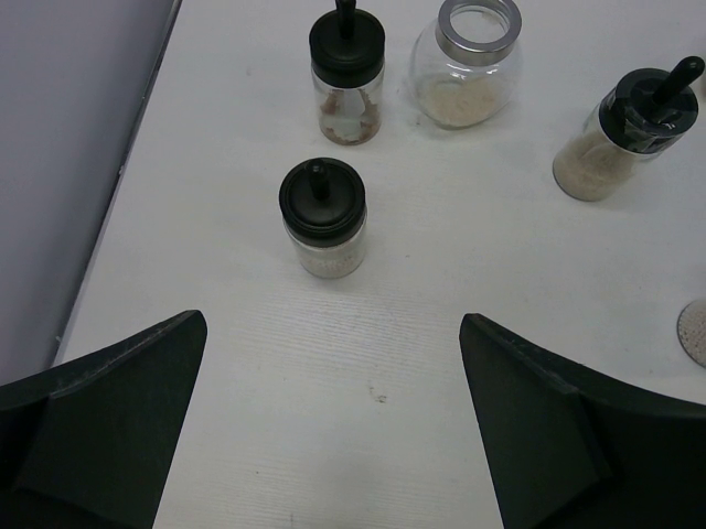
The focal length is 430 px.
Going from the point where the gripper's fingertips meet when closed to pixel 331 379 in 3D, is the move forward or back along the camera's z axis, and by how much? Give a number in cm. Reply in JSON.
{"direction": "forward", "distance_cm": 22.1}

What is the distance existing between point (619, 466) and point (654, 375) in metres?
0.378

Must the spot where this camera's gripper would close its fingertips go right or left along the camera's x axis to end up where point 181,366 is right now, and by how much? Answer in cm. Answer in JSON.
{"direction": "left", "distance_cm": 4.5}

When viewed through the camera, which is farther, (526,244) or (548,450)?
(526,244)

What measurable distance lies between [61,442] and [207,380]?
0.312 meters

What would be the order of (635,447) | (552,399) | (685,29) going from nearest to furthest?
(635,447)
(552,399)
(685,29)

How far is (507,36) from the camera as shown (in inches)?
13.45

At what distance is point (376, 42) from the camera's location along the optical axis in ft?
1.108

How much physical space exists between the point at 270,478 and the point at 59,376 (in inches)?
11.81

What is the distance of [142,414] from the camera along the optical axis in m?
0.105

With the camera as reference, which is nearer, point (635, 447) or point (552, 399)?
point (635, 447)

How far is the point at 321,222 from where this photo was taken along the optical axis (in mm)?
295

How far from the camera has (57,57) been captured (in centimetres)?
38.4

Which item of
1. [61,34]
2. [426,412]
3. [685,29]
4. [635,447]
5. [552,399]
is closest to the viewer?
[635,447]

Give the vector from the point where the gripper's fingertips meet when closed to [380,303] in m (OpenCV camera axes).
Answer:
(0.034, 0.012, 0.238)

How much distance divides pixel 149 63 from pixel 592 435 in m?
0.584

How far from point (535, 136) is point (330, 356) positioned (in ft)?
0.981

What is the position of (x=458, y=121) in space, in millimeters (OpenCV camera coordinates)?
(108, -147, 420)

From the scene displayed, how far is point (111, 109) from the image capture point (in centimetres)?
46.2

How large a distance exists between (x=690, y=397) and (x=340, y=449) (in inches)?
11.65

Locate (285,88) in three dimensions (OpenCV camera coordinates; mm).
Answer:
(-67, -195, 457)

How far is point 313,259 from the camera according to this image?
0.348m

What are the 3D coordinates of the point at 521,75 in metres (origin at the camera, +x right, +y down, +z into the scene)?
(0.184, -0.209, 0.454)

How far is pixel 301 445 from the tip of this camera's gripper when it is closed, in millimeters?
244

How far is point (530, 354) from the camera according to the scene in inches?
4.00

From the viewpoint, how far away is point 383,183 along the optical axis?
1.384ft

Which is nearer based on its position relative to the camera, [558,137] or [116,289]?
[116,289]
